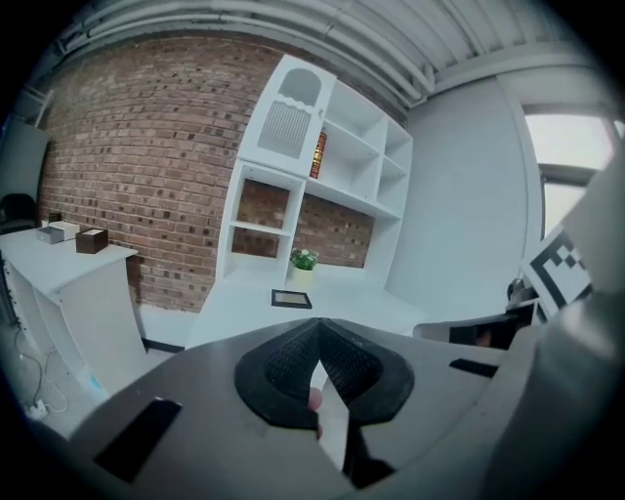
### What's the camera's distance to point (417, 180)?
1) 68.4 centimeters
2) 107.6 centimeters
2

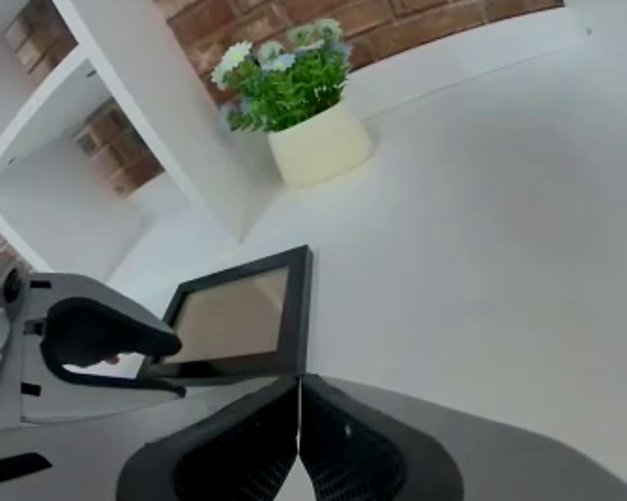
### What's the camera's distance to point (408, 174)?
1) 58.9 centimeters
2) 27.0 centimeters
2

